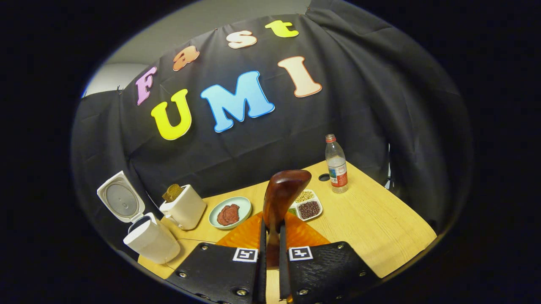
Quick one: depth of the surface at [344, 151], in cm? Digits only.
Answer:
69
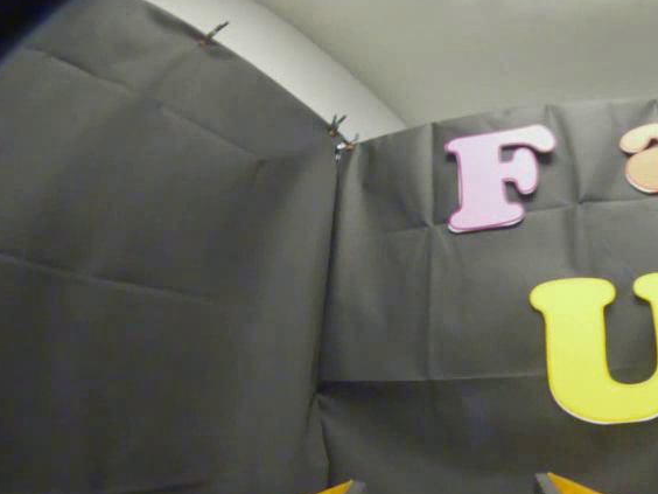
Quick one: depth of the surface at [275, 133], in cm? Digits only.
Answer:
105
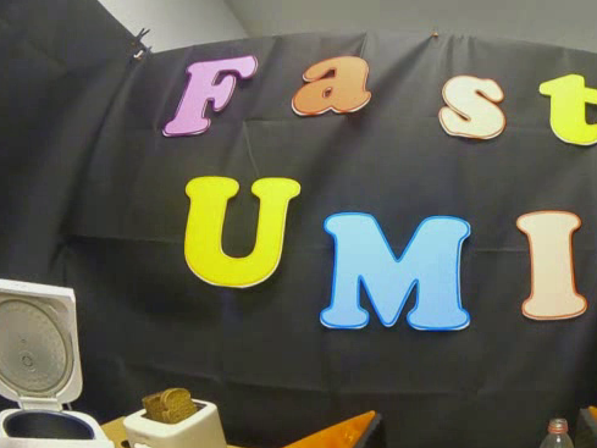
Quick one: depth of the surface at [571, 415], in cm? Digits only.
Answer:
63
